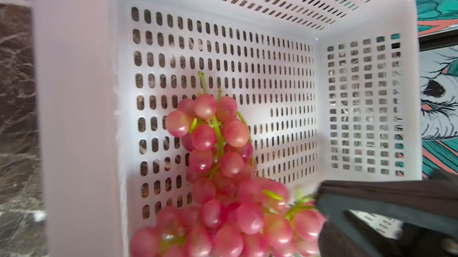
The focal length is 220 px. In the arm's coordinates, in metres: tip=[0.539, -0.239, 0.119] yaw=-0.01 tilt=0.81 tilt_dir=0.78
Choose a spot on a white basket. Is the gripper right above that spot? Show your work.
White basket: pixel (284, 10)
Going straight down, the gripper lands at: (143, 189)
Offset right in the image ≈ 0.137 m
Offset up in the image ≈ 0.163 m
Image right, in the arm's axes = (cos(yaw), sin(yaw)) = (cos(-0.01), sin(-0.01)) = (1.000, -0.010)
Image up, in the arm's axes = (-sin(yaw), cos(yaw)) = (0.010, 1.000)
Move = offset right × image right + offset up × image up = 0.137 × (1.000, -0.010) + 0.163 × (0.010, 1.000) = (0.139, 0.162) m
Target = tip + move = (0.539, -0.239) + (0.139, 0.162) = (0.678, -0.077) m
Length of the move = √(0.139² + 0.162²) = 0.213 m
Lined up (within 0.02 m)? 0.213 ≥ 0.02, so no
